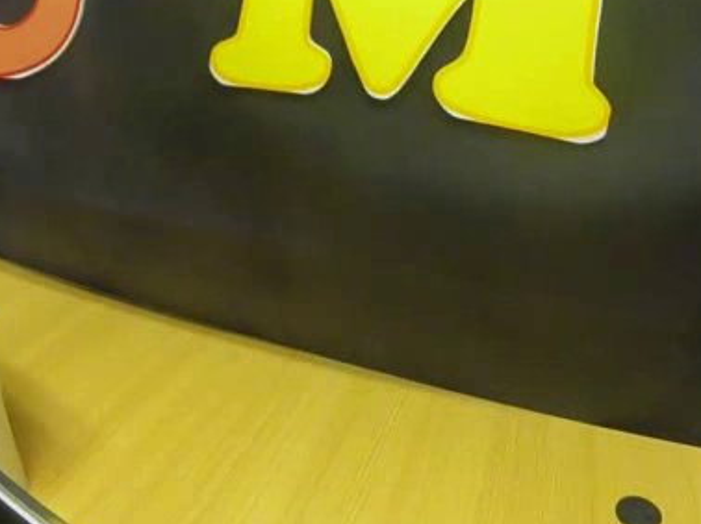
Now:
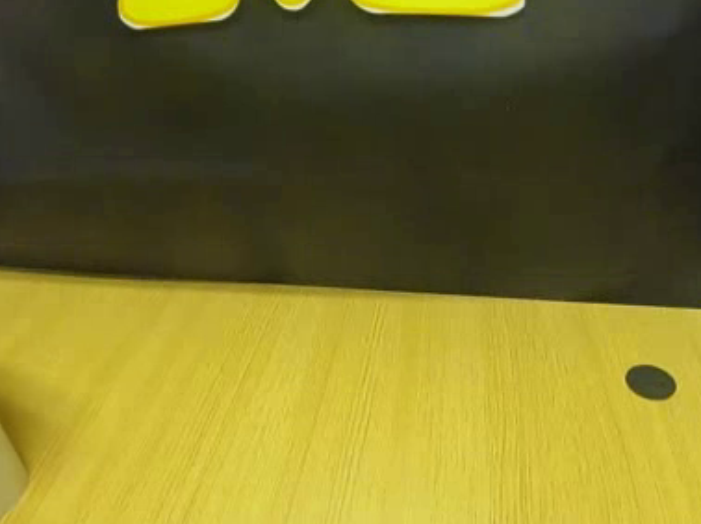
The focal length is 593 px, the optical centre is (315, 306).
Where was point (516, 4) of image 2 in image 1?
[597, 133]
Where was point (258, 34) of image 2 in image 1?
[341, 112]
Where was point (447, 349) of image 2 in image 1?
[452, 445]
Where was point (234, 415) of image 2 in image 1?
[234, 472]
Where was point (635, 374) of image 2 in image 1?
[626, 504]
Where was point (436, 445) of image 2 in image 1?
out of view
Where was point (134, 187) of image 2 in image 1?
[191, 233]
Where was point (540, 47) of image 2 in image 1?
[611, 176]
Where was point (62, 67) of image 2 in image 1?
[145, 100]
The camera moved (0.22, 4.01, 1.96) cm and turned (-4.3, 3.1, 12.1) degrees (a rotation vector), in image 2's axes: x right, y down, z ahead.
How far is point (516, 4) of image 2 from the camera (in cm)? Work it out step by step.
In image 1: (597, 133)
Lens distortion: too large to triangulate
Estimated depth ≈ 41.5 cm
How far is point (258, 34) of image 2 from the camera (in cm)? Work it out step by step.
In image 1: (341, 112)
Lens distortion: too large to triangulate
Estimated depth ≈ 47.2 cm
